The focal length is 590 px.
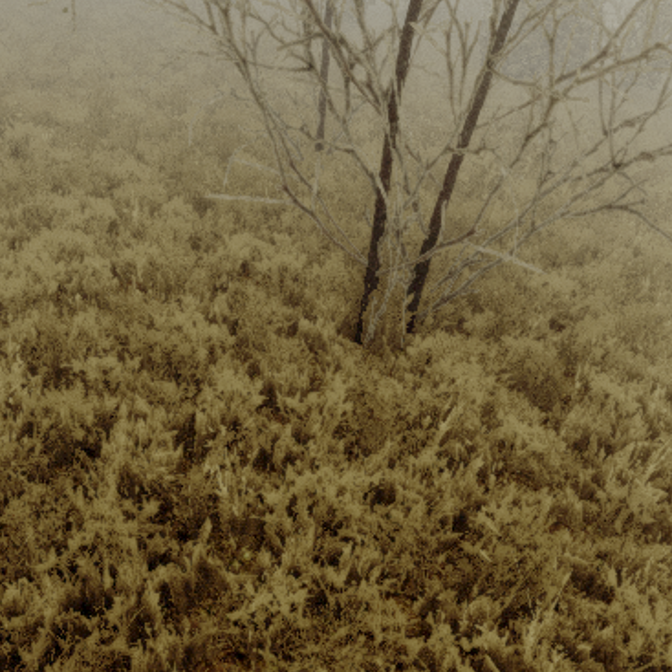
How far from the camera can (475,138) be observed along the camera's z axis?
1133 centimetres

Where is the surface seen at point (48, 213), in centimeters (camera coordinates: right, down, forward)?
(-352, -150, 699)

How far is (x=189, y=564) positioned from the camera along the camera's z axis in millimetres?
3270

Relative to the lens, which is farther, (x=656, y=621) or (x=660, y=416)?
(x=660, y=416)

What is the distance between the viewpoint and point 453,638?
123 inches

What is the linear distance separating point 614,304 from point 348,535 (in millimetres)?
4513

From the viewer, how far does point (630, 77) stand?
19651 millimetres

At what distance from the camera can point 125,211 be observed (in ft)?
22.6

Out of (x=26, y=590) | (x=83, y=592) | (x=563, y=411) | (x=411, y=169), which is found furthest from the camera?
(x=411, y=169)

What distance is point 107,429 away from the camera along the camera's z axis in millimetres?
4323

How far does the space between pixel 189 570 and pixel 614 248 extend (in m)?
7.11

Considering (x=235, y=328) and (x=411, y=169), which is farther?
(x=411, y=169)

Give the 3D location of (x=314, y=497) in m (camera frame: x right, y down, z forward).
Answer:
(-0.15, 1.00, 3.68)

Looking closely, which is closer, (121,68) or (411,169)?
(411,169)

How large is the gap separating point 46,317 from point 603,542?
436cm

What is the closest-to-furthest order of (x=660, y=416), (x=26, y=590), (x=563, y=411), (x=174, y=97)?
1. (x=26, y=590)
2. (x=660, y=416)
3. (x=563, y=411)
4. (x=174, y=97)

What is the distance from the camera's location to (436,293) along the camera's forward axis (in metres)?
5.93

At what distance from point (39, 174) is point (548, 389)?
6648 mm

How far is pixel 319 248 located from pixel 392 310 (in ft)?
5.91

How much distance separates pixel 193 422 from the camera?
4.71m

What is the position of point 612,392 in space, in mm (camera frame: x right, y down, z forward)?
(2305, 467, 5009)

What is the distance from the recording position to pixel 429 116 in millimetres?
13492

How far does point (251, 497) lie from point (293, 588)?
0.68 meters
